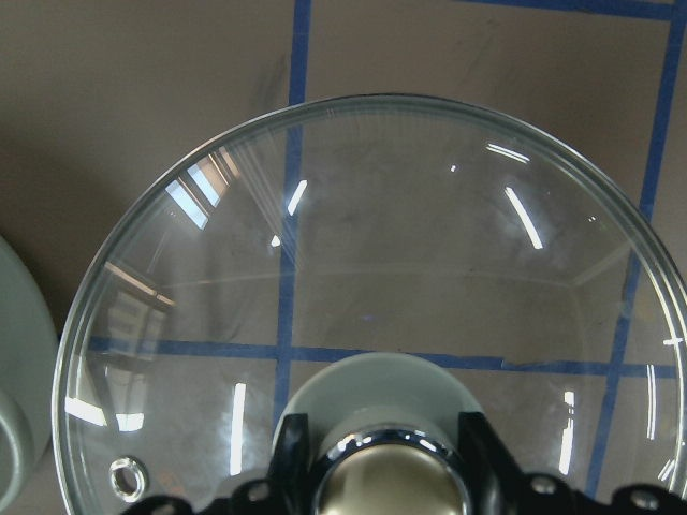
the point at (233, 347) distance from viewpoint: 32 cm
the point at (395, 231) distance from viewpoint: 29 cm
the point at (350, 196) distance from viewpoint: 27 cm
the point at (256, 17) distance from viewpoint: 30 cm
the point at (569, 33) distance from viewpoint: 31 cm
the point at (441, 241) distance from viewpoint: 30 cm
